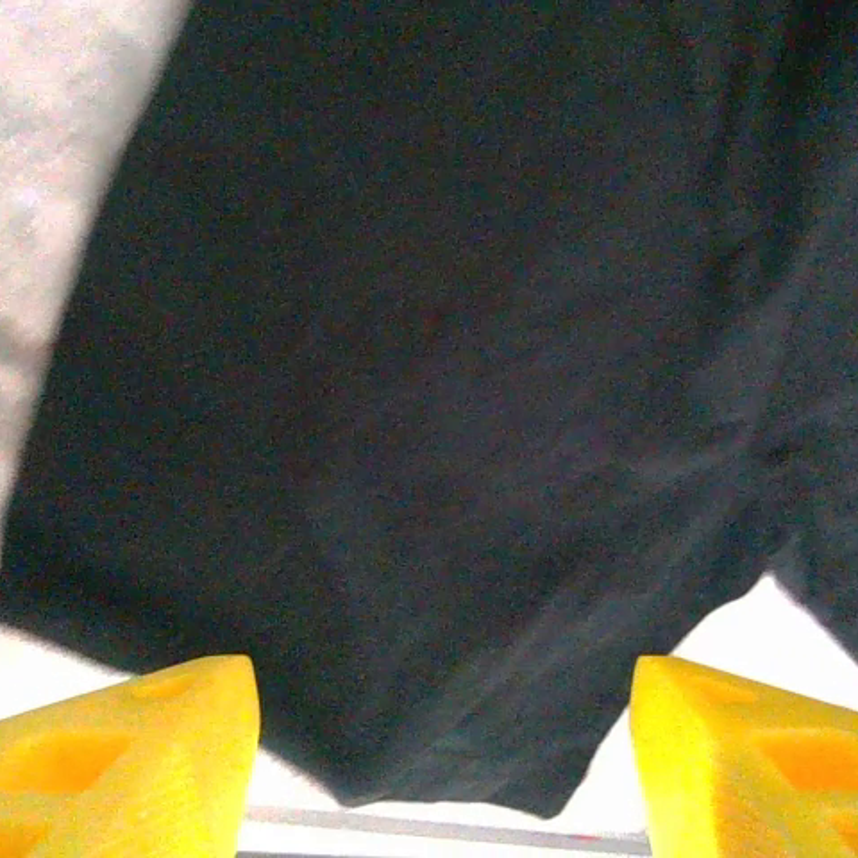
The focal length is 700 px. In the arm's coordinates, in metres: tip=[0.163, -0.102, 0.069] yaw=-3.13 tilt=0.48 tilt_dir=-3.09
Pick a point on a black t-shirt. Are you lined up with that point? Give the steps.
Black t-shirt: at (497, 326)
Going straight down, the gripper lands at: (304, 496)
Error right in the image ≈ 0.044 m
Error up in the image ≈ 0.028 m
Image right, in the arm's axes = (cos(yaw), sin(yaw)) = (cos(-3.13), sin(-3.13)) = (-1.000, -0.012)
Image up, in the arm's axes = (-sin(yaw), cos(yaw)) = (0.012, -1.000)
Move = error right · image right + error up · image up = 0.044 · (-1.000, -0.012) + 0.028 · (0.012, -1.000) = (-0.044, -0.029) m
New position = tip + move = (0.163, -0.102) + (-0.044, -0.029) = (0.119, -0.131) m
Distance to move = √((-0.044)² + (-0.029)²) = 0.053 m
Lined up (within 0.02 m)? 0.053 ≥ 0.02, so no
